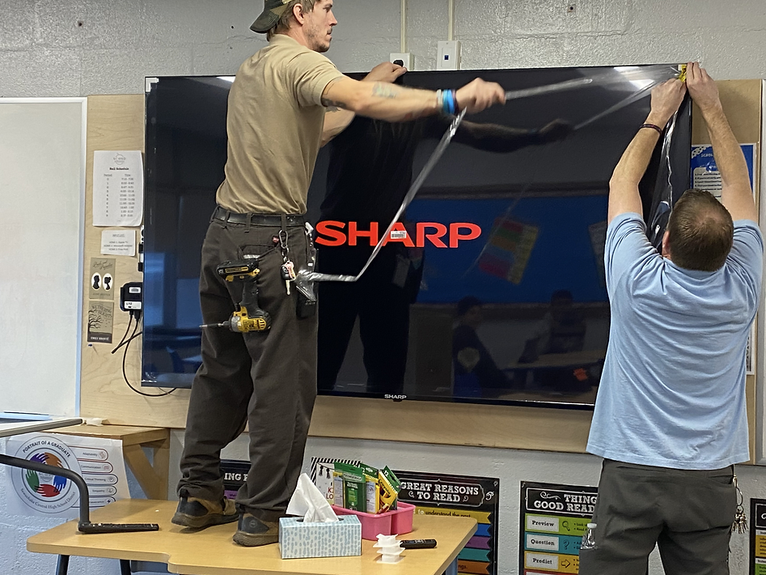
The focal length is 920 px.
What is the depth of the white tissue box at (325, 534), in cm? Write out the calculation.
Edges: (278, 539), (361, 536)
Real size ≈ 21.0 cm
Size in the image = √((361 − 278)² + (539 − 536)²) = 83 px
Distance from the camera = focal length × real size / size in the image = 920 × 21.0 / 83 = 232.8 cm
